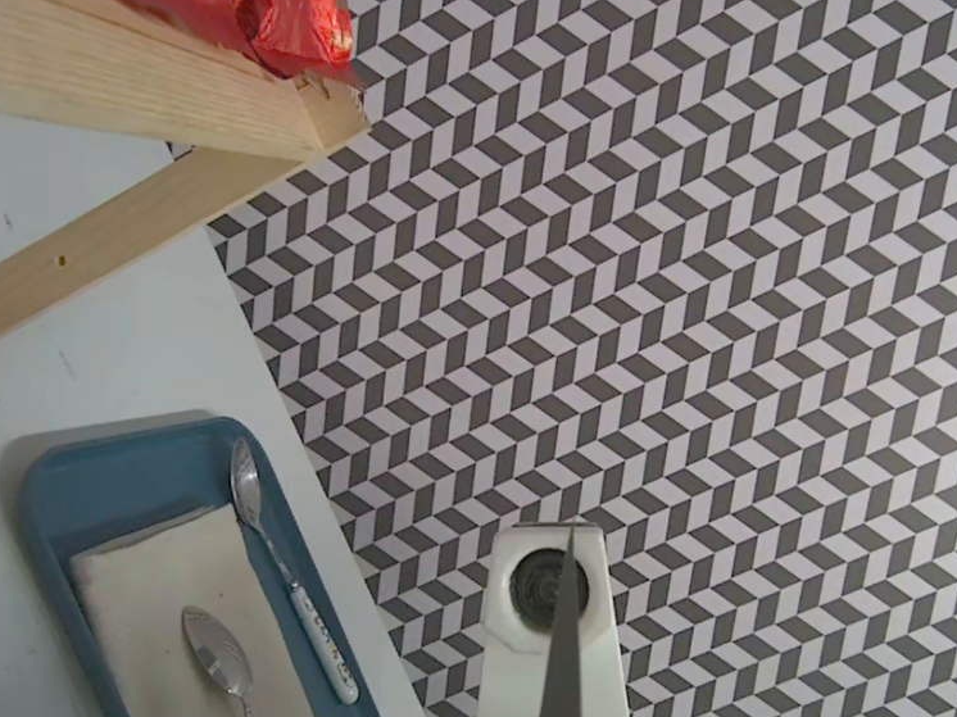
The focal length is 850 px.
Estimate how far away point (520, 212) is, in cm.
69.3
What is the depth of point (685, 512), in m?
0.715
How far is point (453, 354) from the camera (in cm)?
71.7
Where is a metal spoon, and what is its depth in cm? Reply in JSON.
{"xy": [241, 455], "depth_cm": 57.3}
